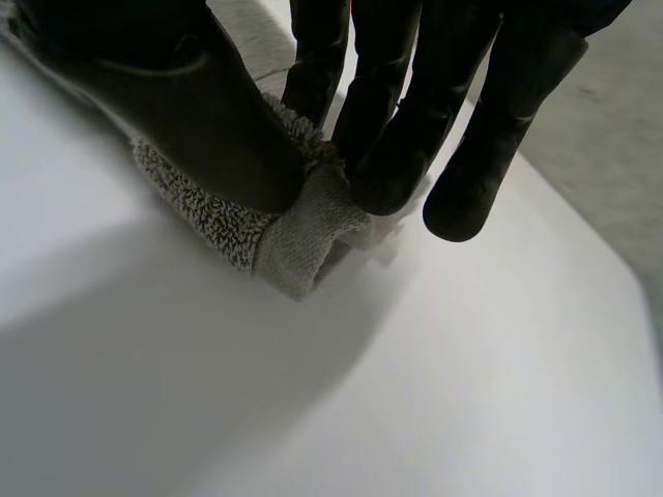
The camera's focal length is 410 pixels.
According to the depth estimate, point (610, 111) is 51.4 cm from the camera.
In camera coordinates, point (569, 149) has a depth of 55.2 cm.
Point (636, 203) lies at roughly 53.1 cm from the camera.
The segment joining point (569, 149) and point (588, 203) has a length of 8.0 cm.
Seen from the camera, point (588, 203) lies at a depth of 56.0 cm.
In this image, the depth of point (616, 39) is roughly 48.9 cm.
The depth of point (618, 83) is 50.1 cm.
